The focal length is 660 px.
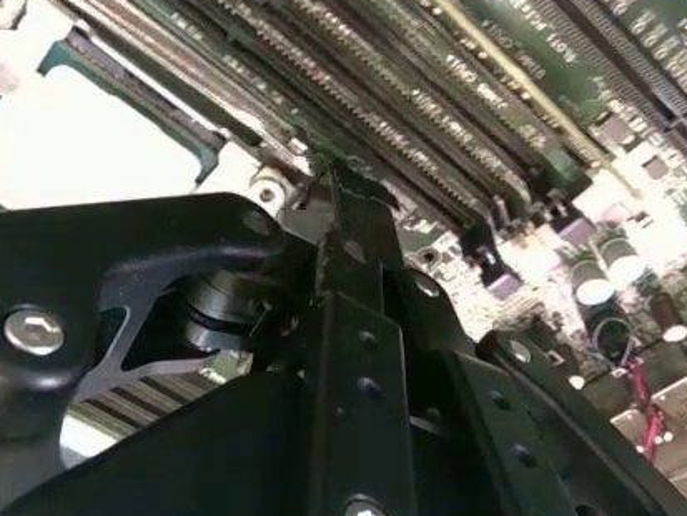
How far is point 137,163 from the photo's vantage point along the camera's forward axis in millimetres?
146

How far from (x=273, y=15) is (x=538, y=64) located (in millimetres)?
56

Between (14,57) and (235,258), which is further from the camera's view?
(14,57)

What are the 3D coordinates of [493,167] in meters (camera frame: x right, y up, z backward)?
(0.034, 0.021, -0.153)

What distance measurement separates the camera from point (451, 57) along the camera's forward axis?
138mm

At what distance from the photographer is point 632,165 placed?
153mm

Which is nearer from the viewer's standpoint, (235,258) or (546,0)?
(235,258)

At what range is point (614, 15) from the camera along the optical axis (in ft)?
0.41

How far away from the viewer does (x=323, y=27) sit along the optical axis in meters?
0.13

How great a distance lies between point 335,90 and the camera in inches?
5.61

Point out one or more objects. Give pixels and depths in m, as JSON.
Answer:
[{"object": "cpu", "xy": [82, 147], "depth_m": 0.144}]

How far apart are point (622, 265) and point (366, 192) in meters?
0.07

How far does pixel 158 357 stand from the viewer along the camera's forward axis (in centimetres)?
10.2

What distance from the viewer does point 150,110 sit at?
0.14 m

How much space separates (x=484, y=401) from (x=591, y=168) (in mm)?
70

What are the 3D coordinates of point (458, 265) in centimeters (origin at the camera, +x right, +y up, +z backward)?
(2.9, -0.2, -17.3)

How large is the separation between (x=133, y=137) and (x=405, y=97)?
0.197 feet
